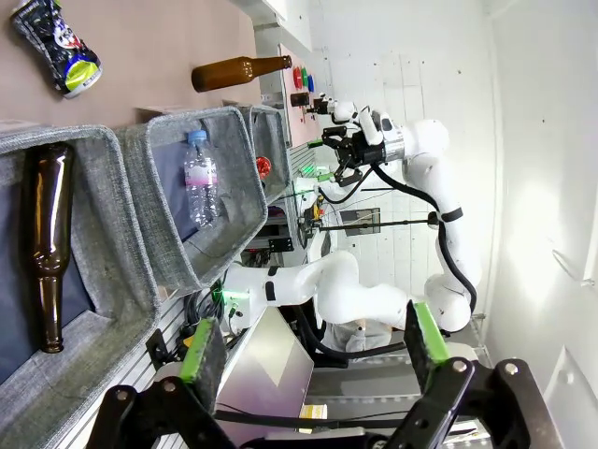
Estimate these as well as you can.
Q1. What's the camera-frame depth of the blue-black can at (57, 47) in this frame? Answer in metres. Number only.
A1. 0.24

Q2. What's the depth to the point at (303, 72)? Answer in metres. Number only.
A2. 2.12

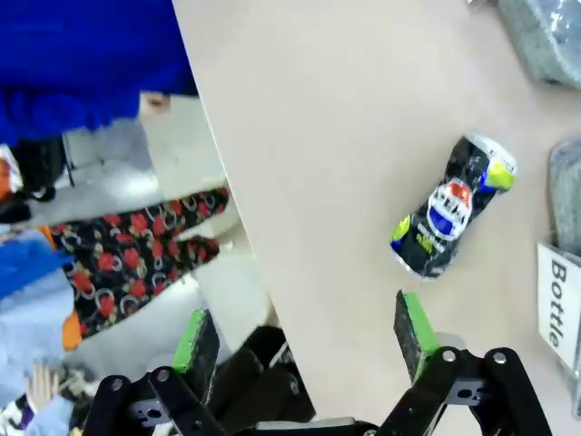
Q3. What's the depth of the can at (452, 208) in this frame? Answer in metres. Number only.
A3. 0.24

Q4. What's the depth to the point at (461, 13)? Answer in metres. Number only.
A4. 0.23

